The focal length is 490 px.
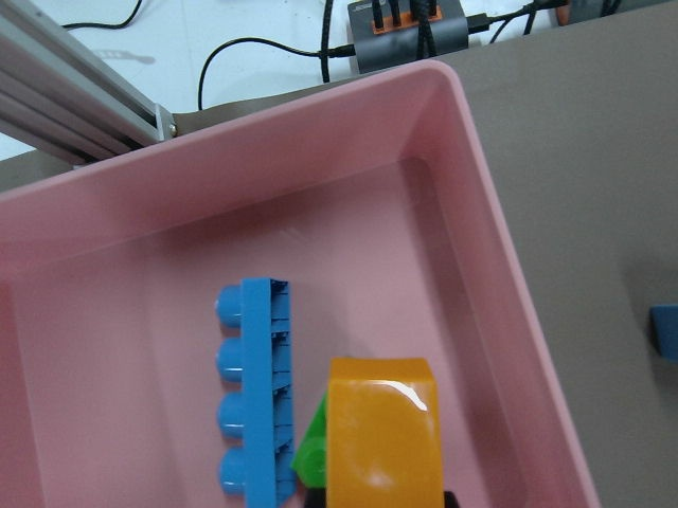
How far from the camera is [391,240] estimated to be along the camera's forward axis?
312 millimetres

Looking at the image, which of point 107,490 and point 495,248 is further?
point 107,490

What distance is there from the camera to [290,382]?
12.01 inches

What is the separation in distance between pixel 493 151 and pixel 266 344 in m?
0.184

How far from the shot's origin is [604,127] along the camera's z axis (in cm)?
30.4

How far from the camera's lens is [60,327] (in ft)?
1.099

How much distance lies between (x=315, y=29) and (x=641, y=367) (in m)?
0.375

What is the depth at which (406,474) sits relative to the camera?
0.130 m

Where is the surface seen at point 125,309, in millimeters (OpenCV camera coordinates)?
(-145, 39, 330)

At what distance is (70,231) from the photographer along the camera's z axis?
0.298 m

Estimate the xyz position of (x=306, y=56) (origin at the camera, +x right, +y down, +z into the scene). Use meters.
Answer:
(-0.029, -0.172, 0.429)

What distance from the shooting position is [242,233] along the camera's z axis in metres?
0.326

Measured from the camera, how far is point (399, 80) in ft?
0.725

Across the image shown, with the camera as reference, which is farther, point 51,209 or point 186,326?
point 186,326

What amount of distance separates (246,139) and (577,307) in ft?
0.706

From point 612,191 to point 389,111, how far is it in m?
0.154

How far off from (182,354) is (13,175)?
183 millimetres

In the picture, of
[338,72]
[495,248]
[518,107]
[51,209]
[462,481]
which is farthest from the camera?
[338,72]

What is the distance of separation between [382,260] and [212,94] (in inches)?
10.09

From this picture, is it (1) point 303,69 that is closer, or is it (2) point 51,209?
(2) point 51,209

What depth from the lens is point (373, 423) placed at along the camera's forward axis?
134mm

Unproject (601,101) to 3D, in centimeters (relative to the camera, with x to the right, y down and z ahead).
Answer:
(16.3, -9.5, 30.6)

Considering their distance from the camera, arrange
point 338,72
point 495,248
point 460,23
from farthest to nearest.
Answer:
point 338,72
point 460,23
point 495,248
